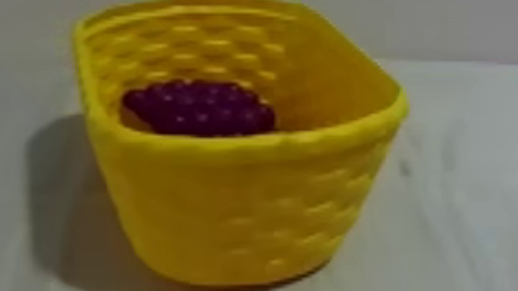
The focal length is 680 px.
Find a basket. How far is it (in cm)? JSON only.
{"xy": [241, 197], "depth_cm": 36.2}
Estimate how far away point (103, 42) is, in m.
0.504
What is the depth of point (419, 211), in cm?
48.1
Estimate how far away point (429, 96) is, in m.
0.626
